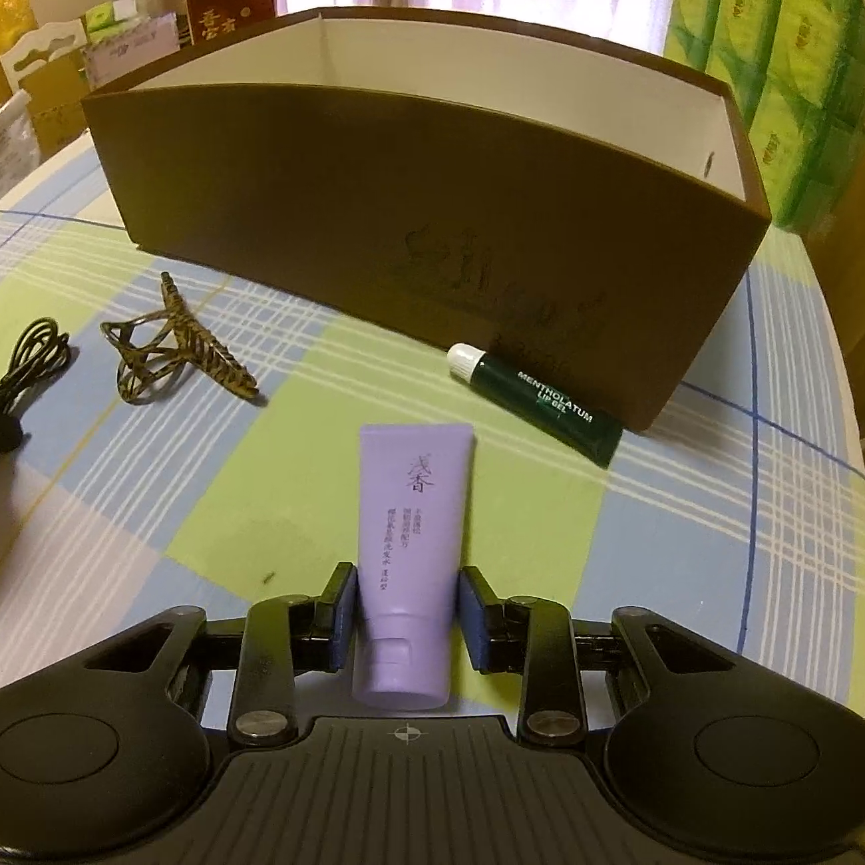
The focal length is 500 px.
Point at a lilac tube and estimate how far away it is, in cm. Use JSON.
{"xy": [413, 470], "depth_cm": 16.2}
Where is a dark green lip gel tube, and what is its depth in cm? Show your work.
Pixel: (591, 430)
Edge pixels: (451, 348), (615, 447)
Size in pixels = sqrt((615 - 451)**2 + (447 - 348)**2) = 192 px
Actual size ~ 8.3 cm
Depth = focal length * actual size / size in pixels = 500 * 8.3 / 192 = 21.6 cm
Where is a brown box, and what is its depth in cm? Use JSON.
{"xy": [549, 199], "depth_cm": 14.0}
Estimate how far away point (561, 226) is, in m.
0.147
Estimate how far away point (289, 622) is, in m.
0.092
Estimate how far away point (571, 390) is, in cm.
20.6
